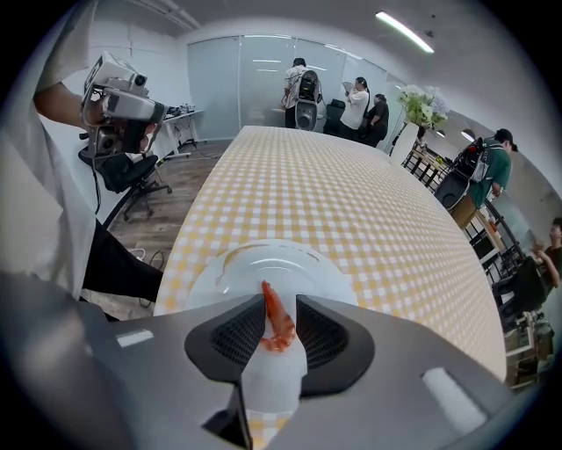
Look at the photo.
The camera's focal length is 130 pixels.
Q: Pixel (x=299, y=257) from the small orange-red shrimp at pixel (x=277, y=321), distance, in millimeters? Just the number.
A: 65
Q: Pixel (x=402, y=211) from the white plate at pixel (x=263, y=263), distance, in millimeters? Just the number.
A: 313
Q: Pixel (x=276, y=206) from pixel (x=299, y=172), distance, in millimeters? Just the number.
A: 120
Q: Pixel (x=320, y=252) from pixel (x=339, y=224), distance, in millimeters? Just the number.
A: 60
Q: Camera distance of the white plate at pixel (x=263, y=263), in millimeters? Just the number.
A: 131
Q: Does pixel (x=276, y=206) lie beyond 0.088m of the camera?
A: Yes.
